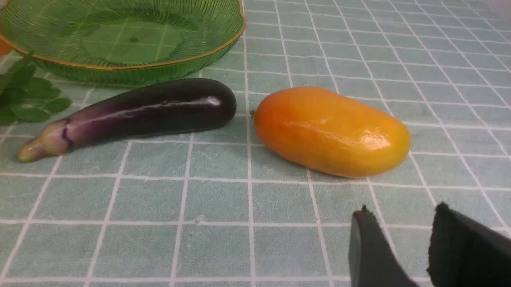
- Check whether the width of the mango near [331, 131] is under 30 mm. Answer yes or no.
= No
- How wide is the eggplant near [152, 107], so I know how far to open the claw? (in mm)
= 36
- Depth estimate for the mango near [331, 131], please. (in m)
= 0.261
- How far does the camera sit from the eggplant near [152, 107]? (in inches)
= 11.3
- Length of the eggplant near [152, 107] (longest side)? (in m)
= 0.149
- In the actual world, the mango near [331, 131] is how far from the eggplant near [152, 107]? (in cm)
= 14.1
